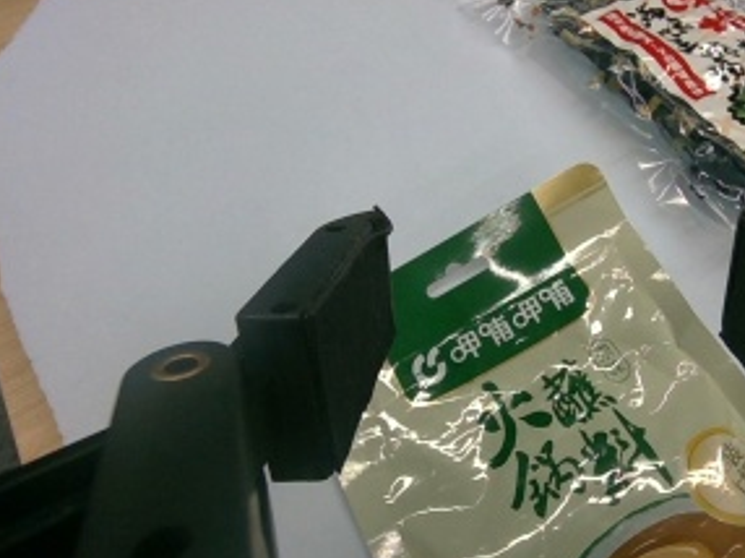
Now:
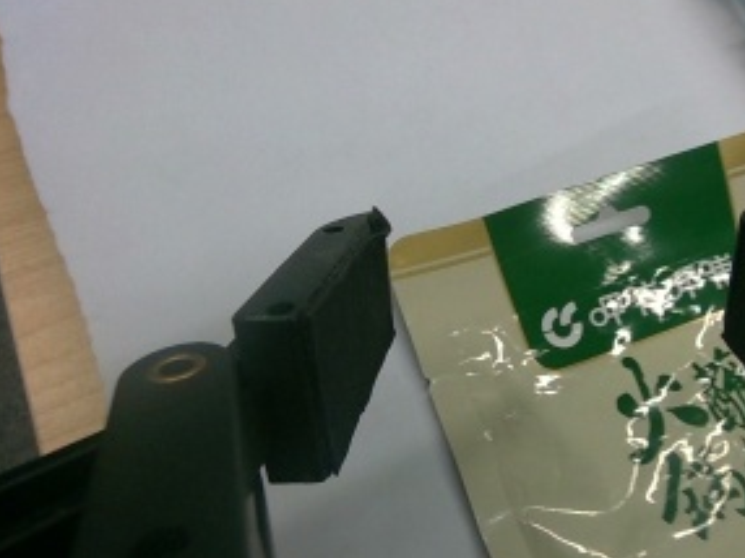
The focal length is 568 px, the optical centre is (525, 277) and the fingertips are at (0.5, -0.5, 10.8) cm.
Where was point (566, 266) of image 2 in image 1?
[428, 317]
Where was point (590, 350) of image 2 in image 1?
[454, 382]
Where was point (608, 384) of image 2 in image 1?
[470, 407]
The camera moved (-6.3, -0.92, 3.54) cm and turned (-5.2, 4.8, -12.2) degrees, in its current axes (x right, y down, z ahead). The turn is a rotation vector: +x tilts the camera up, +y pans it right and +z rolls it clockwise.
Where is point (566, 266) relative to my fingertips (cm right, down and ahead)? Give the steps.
Match in image 1: (428, 317)
Lens distortion: small
Corrected for the turn = (428, 317) rotated by (5.2, -4.8, 12.2) degrees = (378, 239)
Parallax in x = 378 - 566 = -188 px
Pixels from centre = 378 - 525 = -147 px
Depth = (focal length * move right - pixels from centre * move ahead) / parallax = (568 * (-6.3) - (-147) * 3.54) / (-188) = (-3578.4 - (-520.38)) / (-188) = -3058.02 / (-188) = 16.3 cm
Right of the camera = (x - centre x) * depth / focal length = (566 - 525) * 16.3 / 568 = 1.2 cm
Down from the camera = (y - centre y) * depth / focal length = (266 - 277) * 16.3 / 568 = -0.3 cm
Offset = (right, down, depth) - fingertips = (1.2, -0.3, 16.3) - (0.5, -0.5, 10.8) = (0.7, 0.2, 5.5) cm
Is that point where the fingertips would close? no
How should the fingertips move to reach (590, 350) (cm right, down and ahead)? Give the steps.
Match in image 1: (454, 382)
Lens distortion: small
Corrected for the turn = (454, 382) rotated by (5.2, -4.8, 12.2) degrees = (391, 309)
Parallax in x = 391 - 590 = -199 px
Pixels from centre = 391 - 525 = -134 px
Depth = (focal length * move right - pixels from centre * move ahead) / parallax = (568 * (-6.3) - (-134) * 3.54) / (-199) = (-3578.4 - (-474.36)) / (-199) = -3104.04 / (-199) = 15.6 cm
Right of the camera = (x - centre x) * depth / focal length = (590 - 525) * 15.6 / 568 = 1.8 cm
Down from the camera = (y - centre y) * depth / focal length = (350 - 277) * 15.6 / 568 = 2.0 cm
Offset = (right, down, depth) - fingertips = (1.8, 2.0, 15.6) - (0.5, -0.5, 10.8) = (1.3, 2.5, 4.8) cm
Is that point where the fingertips would close? no
